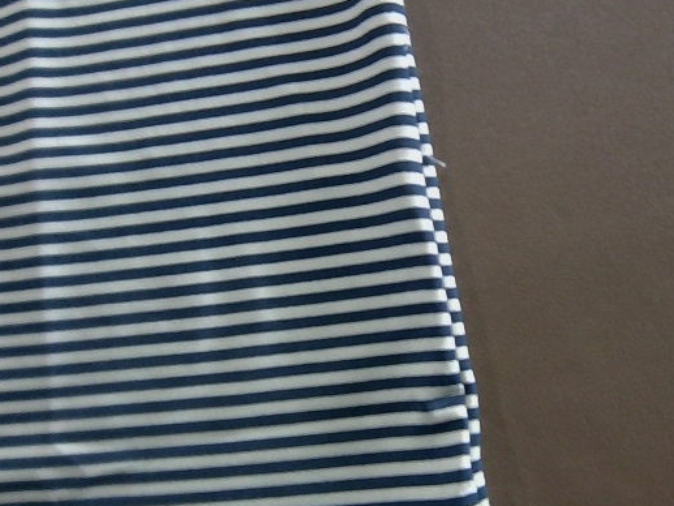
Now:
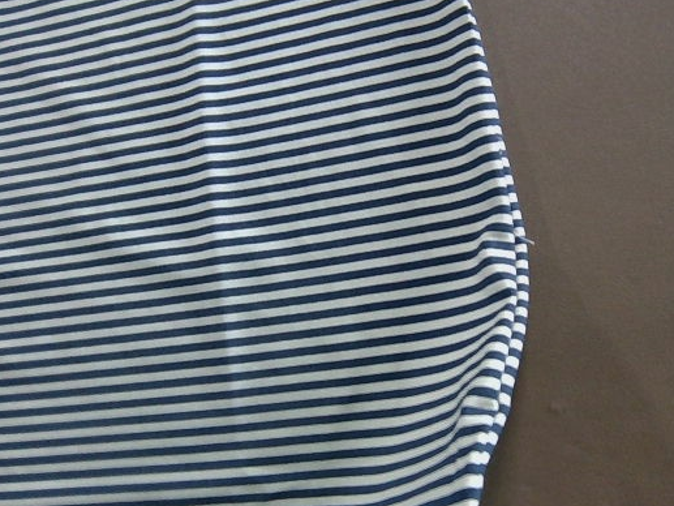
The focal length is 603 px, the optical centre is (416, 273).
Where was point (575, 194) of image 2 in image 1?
[494, 104]
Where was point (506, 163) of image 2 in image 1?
[410, 62]
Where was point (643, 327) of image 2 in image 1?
[571, 270]
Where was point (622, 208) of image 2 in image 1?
[551, 122]
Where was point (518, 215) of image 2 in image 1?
[422, 128]
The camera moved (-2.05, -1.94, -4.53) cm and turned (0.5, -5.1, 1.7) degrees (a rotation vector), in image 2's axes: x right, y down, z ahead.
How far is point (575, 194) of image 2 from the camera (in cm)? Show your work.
Same point in image 1: (494, 104)
Lens distortion: small
Without the rotation = (494, 104) rotated by (-0.5, 5.1, -1.7) degrees = (544, 104)
Parallax in y = 104 - 194 = -90 px
Pixels from centre = 104 - 273 = -169 px
Depth = (focal length × move down - pixels from centre × move ahead) / parallax = (603 × (-1.94) - (-169) × (-4.53)) / (-90) = (-1169.82 - 765.57) / (-90) = -1935.39 / (-90) = 21.5 cm
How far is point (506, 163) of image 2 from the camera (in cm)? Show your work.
Same point in image 1: (410, 62)
Lens distortion: small
Without the rotation = (410, 62) rotated by (-0.5, 5.1, -1.7) degrees = (458, 67)
Parallax in y = 67 - 163 = -96 px
Pixels from centre = 67 - 273 = -206 px
Depth = (focal length × move down - pixels from centre × move ahead) / parallax = (603 × (-1.94) - (-206) × (-4.53)) / (-96) = (-1169.82 - 933.18) / (-96) = -2103 / (-96) = 21.9 cm
